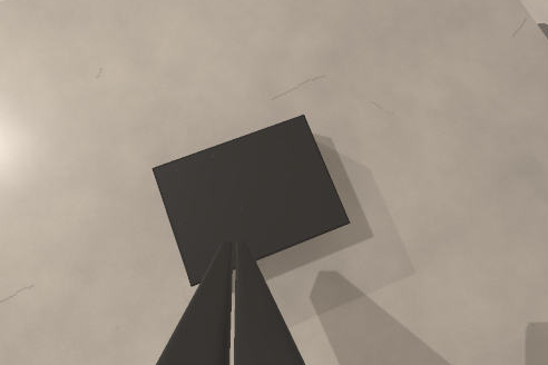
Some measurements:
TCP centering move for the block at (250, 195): 0.7 cm right, then 0.5 cm up.
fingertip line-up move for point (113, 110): 7.1 cm left, then 3.5 cm up.
